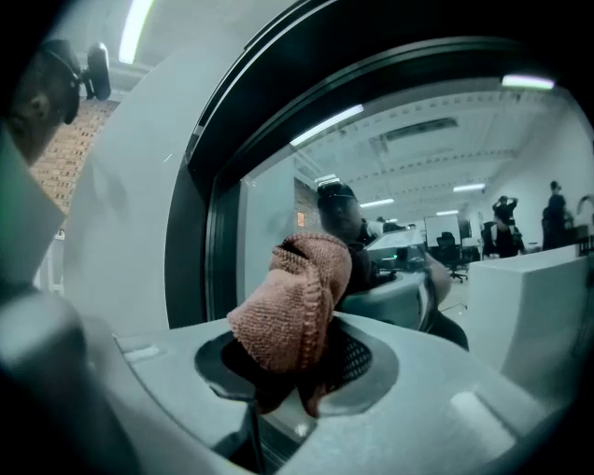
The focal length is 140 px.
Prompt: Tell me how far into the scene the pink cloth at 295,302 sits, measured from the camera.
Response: 6.4 centimeters

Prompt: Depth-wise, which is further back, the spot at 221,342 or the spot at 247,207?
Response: The spot at 247,207

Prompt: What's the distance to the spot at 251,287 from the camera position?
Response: 43.4 centimeters

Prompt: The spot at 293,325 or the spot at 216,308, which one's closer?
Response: The spot at 293,325

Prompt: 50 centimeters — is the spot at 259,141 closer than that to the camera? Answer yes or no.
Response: Yes

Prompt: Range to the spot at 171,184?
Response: 27.8 centimeters

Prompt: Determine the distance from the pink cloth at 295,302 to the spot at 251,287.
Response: 41.9 centimeters

